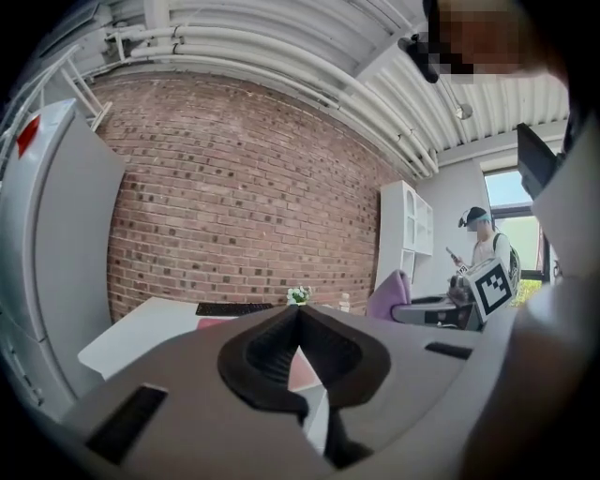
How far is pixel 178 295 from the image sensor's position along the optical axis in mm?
654

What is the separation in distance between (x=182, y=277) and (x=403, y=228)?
5.632 ft

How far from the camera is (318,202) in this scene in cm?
108.4

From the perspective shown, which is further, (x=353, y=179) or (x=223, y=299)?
(x=353, y=179)

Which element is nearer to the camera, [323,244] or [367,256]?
[323,244]

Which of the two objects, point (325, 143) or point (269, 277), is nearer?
point (269, 277)

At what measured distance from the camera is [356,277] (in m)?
1.26

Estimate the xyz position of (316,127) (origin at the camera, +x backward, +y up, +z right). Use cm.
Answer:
(-110.6, 102.4, 17.1)

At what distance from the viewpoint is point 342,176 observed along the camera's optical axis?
120.9 centimetres

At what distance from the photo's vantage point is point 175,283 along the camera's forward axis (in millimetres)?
653

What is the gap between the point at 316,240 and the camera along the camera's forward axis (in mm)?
1068

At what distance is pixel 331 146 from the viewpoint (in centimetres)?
116.8

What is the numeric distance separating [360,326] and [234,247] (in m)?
0.86

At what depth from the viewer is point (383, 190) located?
134.1 centimetres

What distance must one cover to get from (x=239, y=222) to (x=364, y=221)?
3.695 feet

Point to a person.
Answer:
(483, 247)

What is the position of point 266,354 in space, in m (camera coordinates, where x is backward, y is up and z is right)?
(-0.066, -0.067, -0.018)

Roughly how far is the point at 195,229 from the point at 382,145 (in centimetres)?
218.9
